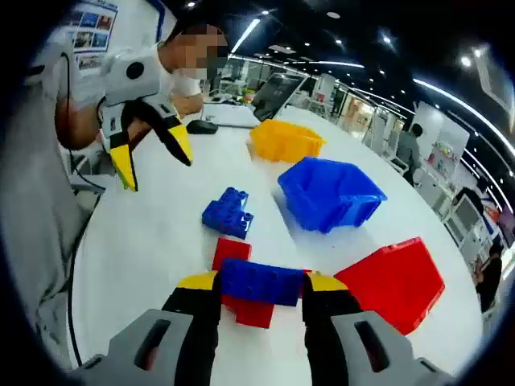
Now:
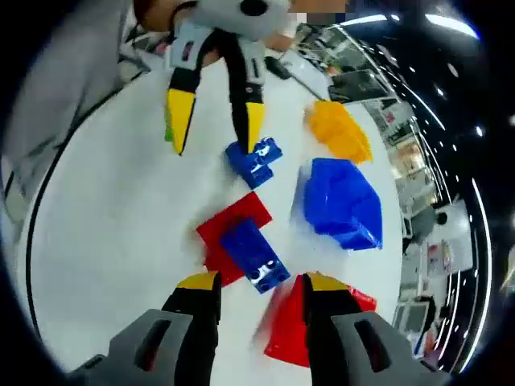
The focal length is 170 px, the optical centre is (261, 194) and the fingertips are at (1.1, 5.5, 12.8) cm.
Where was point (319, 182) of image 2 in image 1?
[294, 192]
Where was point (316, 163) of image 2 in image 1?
[282, 180]
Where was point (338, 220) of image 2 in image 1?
[331, 208]
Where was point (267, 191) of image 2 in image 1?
[257, 231]
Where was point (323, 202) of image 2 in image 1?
[308, 204]
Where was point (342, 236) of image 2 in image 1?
[347, 218]
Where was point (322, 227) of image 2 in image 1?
[324, 225]
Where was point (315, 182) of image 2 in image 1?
[290, 194]
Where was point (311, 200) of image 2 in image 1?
[298, 210]
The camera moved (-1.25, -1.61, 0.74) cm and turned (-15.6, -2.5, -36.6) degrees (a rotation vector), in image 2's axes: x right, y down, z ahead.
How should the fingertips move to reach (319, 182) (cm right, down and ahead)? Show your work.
In image 1: (294, 192)
Lens distortion: too large to triangulate
Depth by eye ≈ 24.9 cm
Right of the camera ≈ 8.8 cm
Down from the camera ≈ -1.9 cm
From the fingertips = (right, down, depth) - fingertips = (8.8, -1.9, 24.9) - (1.1, 5.5, 12.8) = (7.7, -7.4, 12.1) cm
Between the fingers? no
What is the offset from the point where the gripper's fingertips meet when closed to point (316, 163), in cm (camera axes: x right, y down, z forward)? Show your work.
In image 1: (282, 180)
Lens distortion: too large to triangulate
Depth by eye ≈ 27.1 cm
Right of the camera ≈ 9.2 cm
Down from the camera ≈ -5.1 cm
From the fingertips = (right, down, depth) - fingertips = (9.2, -5.1, 27.1) - (1.1, 5.5, 12.8) = (8.1, -10.6, 14.3) cm
Between the fingers? no
